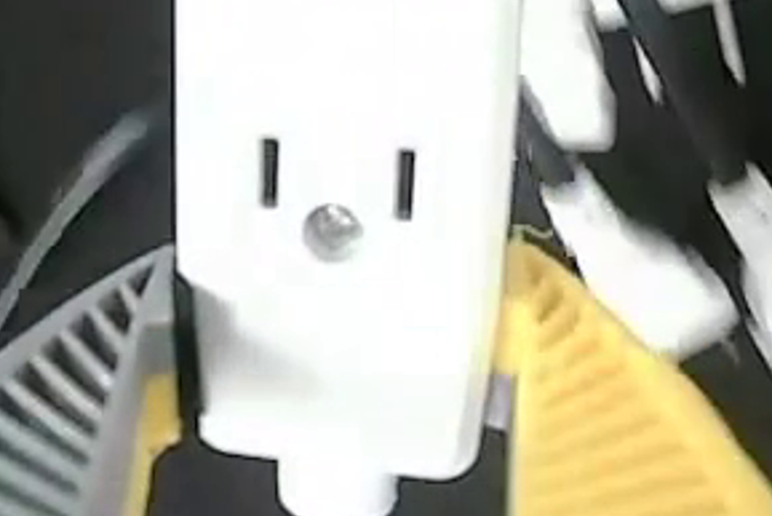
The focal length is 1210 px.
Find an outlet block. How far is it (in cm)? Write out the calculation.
Location: (345, 172)
Edges: (175, 220), (506, 234)
Span in pixels = √((506 − 175)² + (234 − 220)²) = 331 px
Real span ≈ 3.3 cm
Depth = focal length × real span / span in pixels = 1210 × 3.3 / 331 = 12.1 cm
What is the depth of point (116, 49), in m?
0.229
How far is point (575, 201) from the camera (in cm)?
21.1
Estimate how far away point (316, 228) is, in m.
0.121
